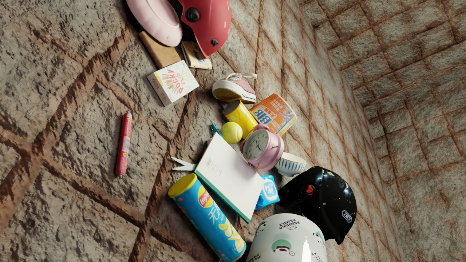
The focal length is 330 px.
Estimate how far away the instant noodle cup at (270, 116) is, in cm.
112.3
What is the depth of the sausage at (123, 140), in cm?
65.8
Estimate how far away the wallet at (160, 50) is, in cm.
88.2
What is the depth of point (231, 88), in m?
1.014
